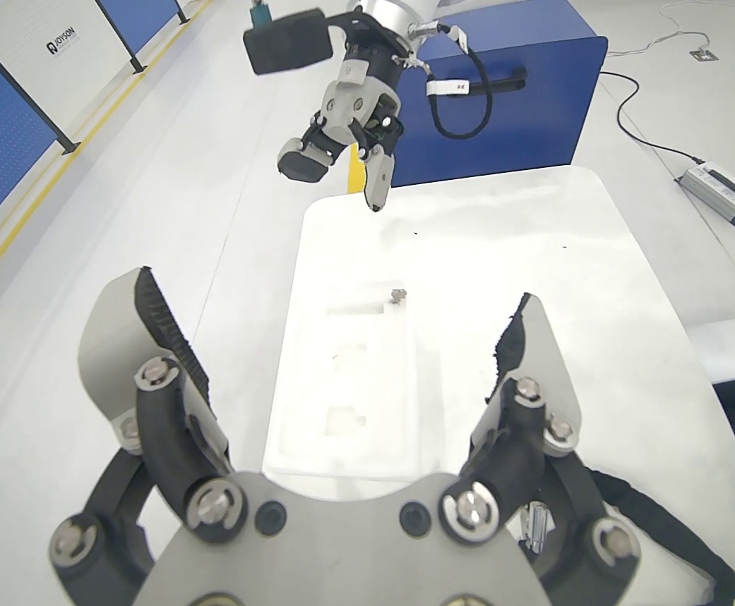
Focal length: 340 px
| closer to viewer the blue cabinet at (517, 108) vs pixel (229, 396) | blue cabinet at (517, 108) |
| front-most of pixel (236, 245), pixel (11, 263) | pixel (236, 245) |
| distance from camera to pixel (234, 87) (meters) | 2.5 |
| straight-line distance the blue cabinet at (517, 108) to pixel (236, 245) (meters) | 1.3 |
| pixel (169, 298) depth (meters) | 1.5 |
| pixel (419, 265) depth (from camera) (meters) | 0.6 |
